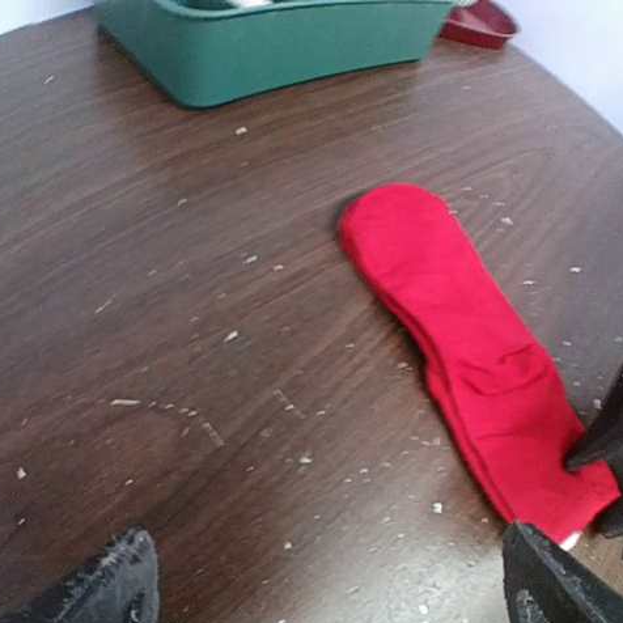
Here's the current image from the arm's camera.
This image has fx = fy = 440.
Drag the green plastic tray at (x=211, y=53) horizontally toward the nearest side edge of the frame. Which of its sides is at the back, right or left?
Right

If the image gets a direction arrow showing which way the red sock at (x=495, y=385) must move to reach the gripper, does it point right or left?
Left

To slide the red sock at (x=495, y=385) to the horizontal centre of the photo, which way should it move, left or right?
Left

